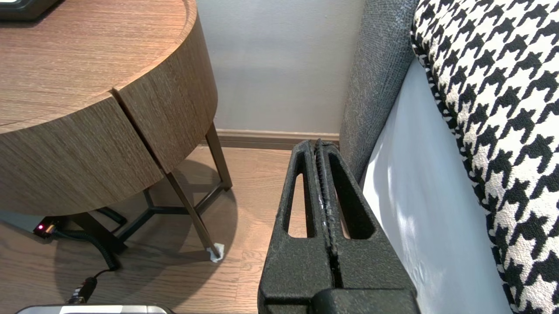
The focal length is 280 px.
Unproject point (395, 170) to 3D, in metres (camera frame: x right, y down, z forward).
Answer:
(0.140, 0.015, 0.342)

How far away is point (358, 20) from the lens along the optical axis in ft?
1.915

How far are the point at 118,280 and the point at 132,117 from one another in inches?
24.17

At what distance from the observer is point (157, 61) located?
0.986 ft

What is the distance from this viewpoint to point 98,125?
0.920 ft

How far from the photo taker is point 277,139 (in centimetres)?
92.9

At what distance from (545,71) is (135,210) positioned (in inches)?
36.91

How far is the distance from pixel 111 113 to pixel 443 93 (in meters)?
0.298

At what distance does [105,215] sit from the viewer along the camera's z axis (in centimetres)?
83.9

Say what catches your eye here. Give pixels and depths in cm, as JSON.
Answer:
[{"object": "power strip", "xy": [43, 227], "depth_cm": 75.7}, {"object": "table", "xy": [87, 65], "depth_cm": 31.4}]

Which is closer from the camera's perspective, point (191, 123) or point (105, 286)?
point (191, 123)

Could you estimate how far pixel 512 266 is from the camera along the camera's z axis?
147 millimetres

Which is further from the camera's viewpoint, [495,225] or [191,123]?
[191,123]

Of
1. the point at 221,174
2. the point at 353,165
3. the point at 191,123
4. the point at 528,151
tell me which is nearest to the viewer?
the point at 528,151

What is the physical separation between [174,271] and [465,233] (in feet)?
2.318

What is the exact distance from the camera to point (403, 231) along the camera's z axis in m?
0.310

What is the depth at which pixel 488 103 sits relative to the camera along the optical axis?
15.5 centimetres

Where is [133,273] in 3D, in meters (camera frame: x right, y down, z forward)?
(-0.384, 0.304, 0.731)
